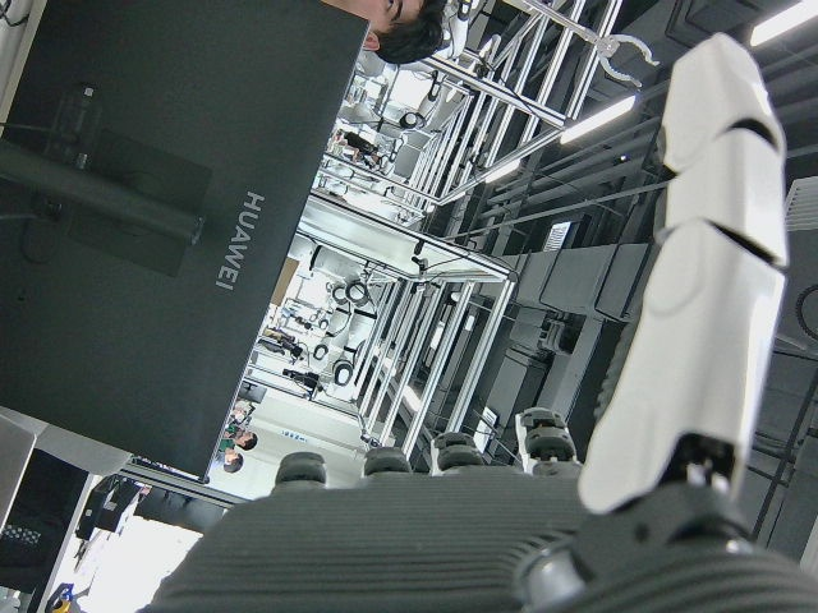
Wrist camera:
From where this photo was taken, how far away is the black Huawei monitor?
618 mm

